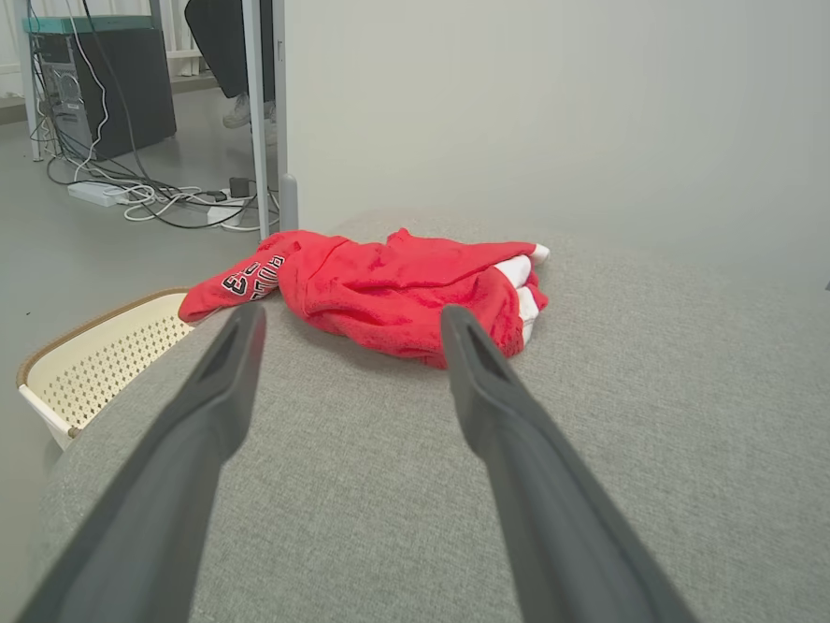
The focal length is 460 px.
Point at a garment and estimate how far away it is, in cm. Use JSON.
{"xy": [387, 285], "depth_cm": 31.5}
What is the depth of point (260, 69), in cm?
106.8
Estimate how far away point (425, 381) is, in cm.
28.6
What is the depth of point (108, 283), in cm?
108.3
